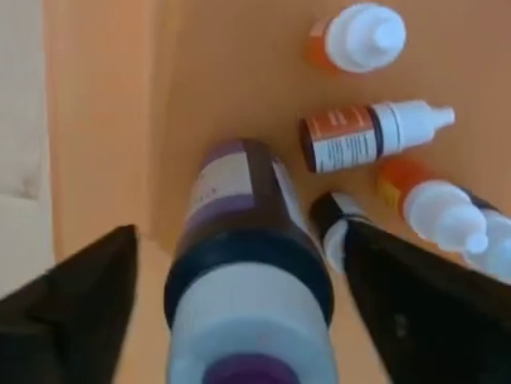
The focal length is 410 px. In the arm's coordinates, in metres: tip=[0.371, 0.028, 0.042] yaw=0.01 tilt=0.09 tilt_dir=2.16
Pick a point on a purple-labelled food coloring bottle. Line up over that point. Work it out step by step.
Purple-labelled food coloring bottle: at (247, 261)
Going straight down, the gripper lands at: (237, 232)
Error right in the picture ~ 0.001 m
Error up in the picture ~ 0.009 m (measured in the arm's xy plane; from this camera angle, the point appears below the landing spot)
Picture right, in the arm's axes = (cos(yaw), sin(yaw)) = (cos(0.01), sin(0.01)) = (1.000, 0.010)
Picture up, in the arm's axes = (-sin(yaw), cos(yaw)) = (-0.010, 1.000)
Move = error right * picture right + error up * picture up = 0.001 * (1.000, 0.010) + 0.009 * (-0.010, 1.000) = (0.001, 0.009) m
New position = tip + move = (0.371, 0.028) + (0.001, 0.009) = (0.372, 0.037) m
Distance to move = sqrt(0.001**2 + 0.009**2) = 0.009 m
Lined up to begin with (within 0.02 m)? 0.009 < 0.02, so yes
